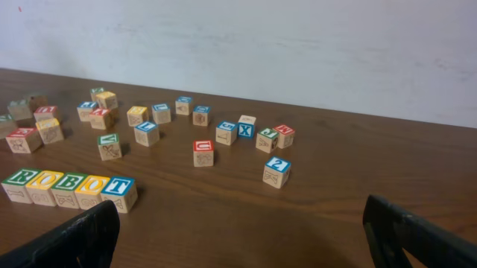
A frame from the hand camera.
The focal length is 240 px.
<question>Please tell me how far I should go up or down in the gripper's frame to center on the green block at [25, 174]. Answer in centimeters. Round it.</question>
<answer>10cm down</answer>
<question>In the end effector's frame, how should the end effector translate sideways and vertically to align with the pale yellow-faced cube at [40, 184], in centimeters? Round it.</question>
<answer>24cm to the left, 11cm down</answer>
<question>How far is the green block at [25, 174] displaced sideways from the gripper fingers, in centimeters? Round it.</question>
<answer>27cm to the left</answer>
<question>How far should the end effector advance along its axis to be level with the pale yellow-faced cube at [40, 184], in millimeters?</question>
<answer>~163mm</answer>
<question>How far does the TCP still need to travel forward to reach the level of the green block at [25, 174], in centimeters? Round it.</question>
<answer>~18cm</answer>
